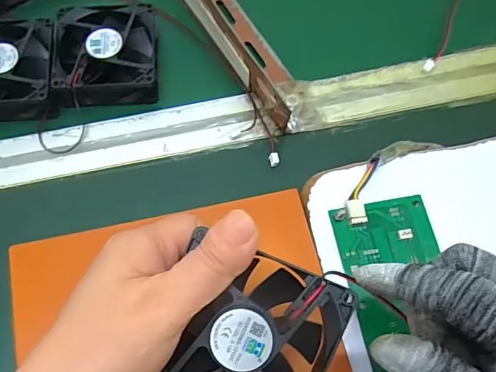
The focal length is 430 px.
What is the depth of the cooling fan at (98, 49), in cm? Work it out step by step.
Edge pixels: (51, 56), (157, 55)
True size ≈ 8.7 cm
Size in pixels = sqrt((157 - 51)^2 + (56 - 55)^2) = 106 px
Distance = focal length * true size / size in pixels = 430 * 8.7 / 106 = 35.3 cm
